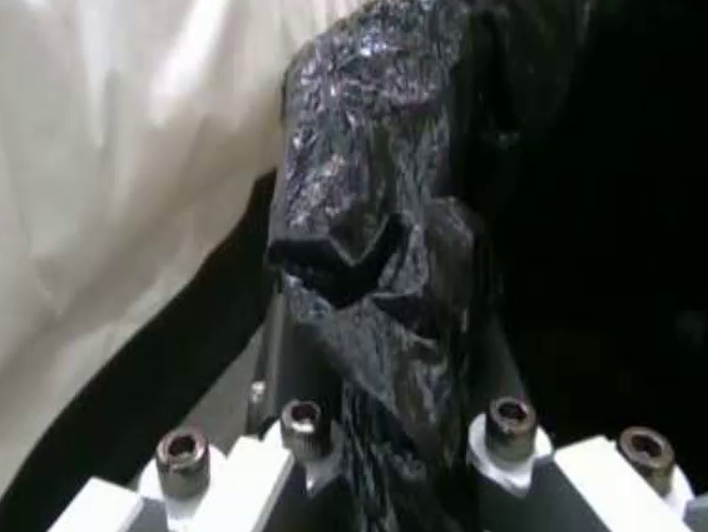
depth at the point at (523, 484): 3.6 in
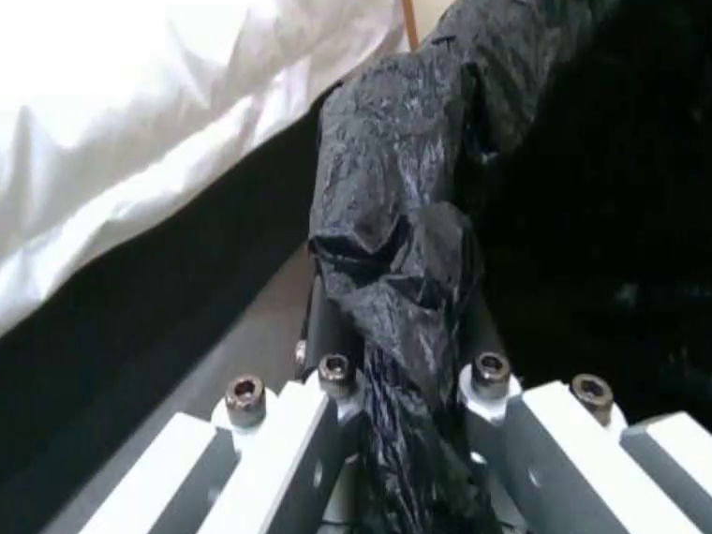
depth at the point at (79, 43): 10.6 in
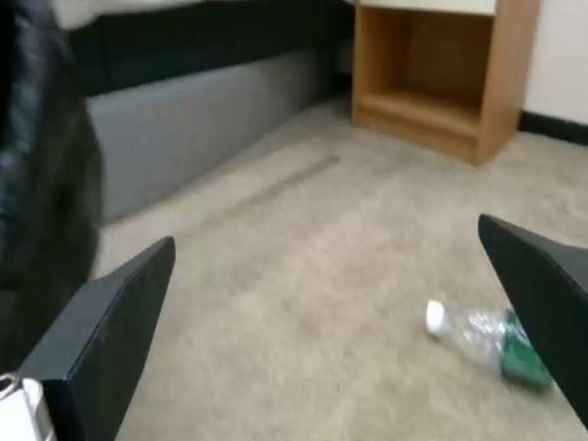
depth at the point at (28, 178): 9.0 in
